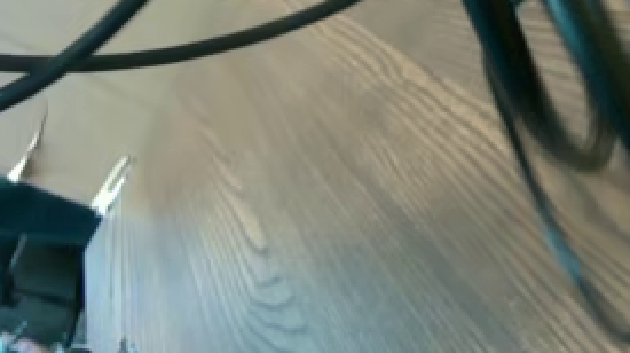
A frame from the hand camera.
the camera and point (147, 30) more than 200 centimetres apart?
Answer:
No.
I'd like the distance from the camera to point (56, 278). Measure in cm. A rough figure will do. Say it as you would aloud.
Answer:
Three hundred fifty-nine centimetres.
What's the depth to point (198, 157)? Measure in cm. A rough figure will do. Say it as you would aloud.
Answer:
Seventy-five centimetres.
How much farther from the viewer is point (438, 19) than point (615, 349)? Measure in cm. A rough figure will do. Say it as you would aloud.
Answer:
Nineteen centimetres.
